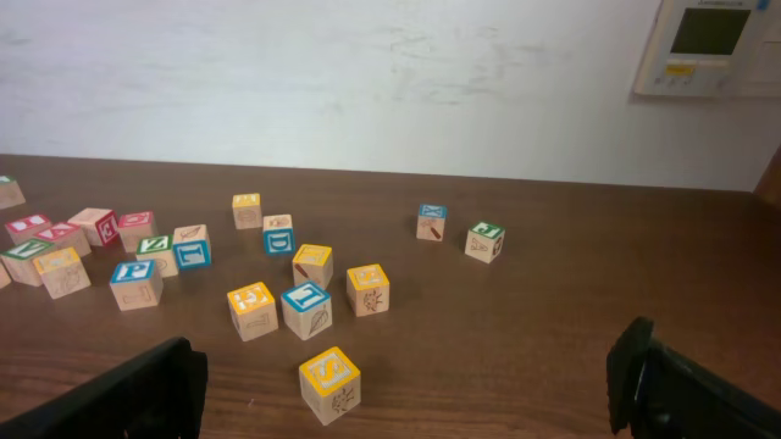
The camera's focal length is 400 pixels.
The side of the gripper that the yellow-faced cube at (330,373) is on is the left.
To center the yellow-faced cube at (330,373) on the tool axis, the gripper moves 4 cm left and 13 cm down.
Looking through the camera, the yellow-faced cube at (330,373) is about 26 cm away.
